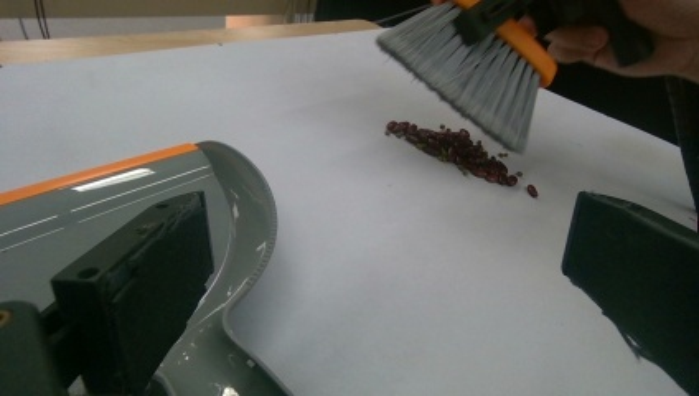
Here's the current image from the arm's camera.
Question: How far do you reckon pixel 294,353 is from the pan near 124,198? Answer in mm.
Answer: 133 millimetres

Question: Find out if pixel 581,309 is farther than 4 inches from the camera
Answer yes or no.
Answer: yes

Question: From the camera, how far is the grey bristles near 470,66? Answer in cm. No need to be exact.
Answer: 27 centimetres

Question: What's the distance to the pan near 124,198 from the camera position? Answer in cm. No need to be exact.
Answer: 20 centimetres

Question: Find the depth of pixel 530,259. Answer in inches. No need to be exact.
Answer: 10 inches

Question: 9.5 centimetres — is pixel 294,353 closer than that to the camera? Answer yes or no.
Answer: no

